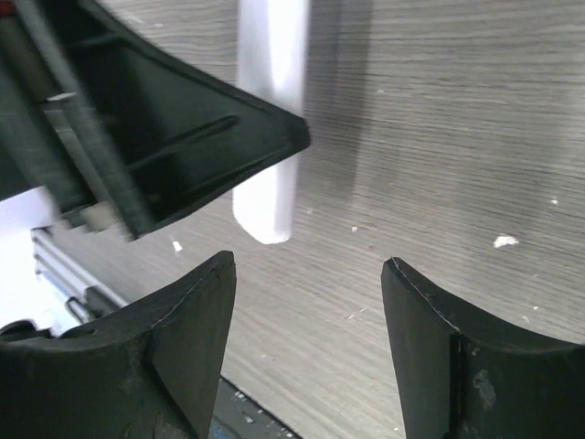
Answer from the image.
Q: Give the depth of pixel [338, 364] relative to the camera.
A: Depth: 25.8 cm.
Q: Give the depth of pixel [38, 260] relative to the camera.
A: Depth: 66.3 cm.
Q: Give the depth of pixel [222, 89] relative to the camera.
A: Depth: 15.2 cm.
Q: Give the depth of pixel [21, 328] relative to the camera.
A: Depth: 41.5 cm.
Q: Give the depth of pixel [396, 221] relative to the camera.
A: Depth: 21.2 cm.
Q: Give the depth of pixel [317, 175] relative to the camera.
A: Depth: 24.4 cm.
